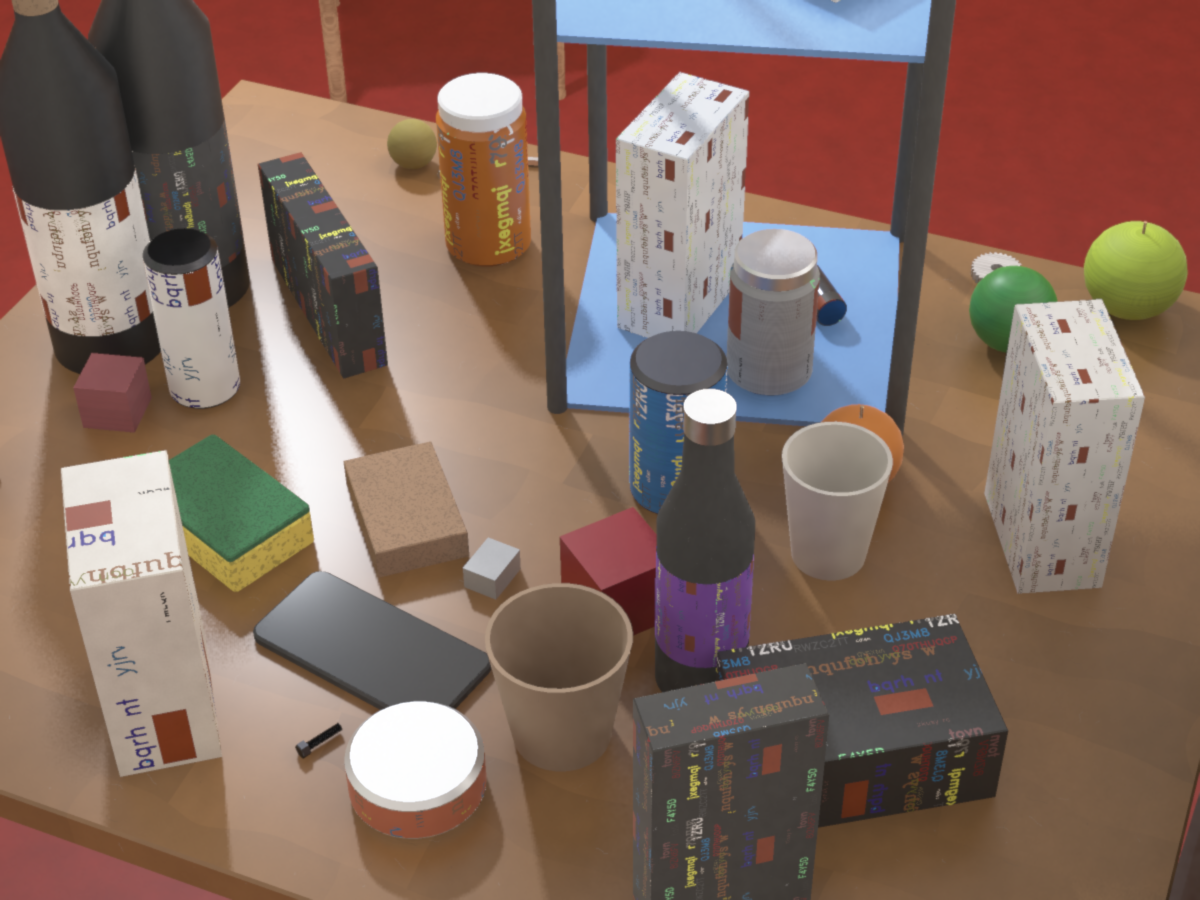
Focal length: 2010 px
Camera-to-block seen at column 491, row 568 range? Answer in a sentence. The block seen at column 491, row 568 lies at roughly 4.5ft from the camera.
Camera-to-point column 1025, row 14 range? Tell me briefly. Point column 1025, row 14 lies at roughly 12.2ft from the camera.
Camera-to-point column 1022, row 509 range? Tell me briefly. Point column 1022, row 509 lies at roughly 4.4ft from the camera.
Camera-to-jar seen at column 484, row 169 range? Answer in a sentence. The jar seen at column 484, row 169 lies at roughly 5.1ft from the camera.
Camera-to-box seen at column 324, row 265 range? Answer in a sentence. The box seen at column 324, row 265 lies at roughly 4.9ft from the camera.
Camera-to-cup seen at column 832, row 517 range? Answer in a sentence. The cup seen at column 832, row 517 lies at roughly 4.3ft from the camera.
What's the range from the camera to point column 585, row 675? Answer in a sentence. Looking through the camera, point column 585, row 675 is about 4.2ft away.
distance from camera to point column 1177, row 754? Answer in a sentence. In this image, the depth of point column 1177, row 754 is roughly 4.1ft.
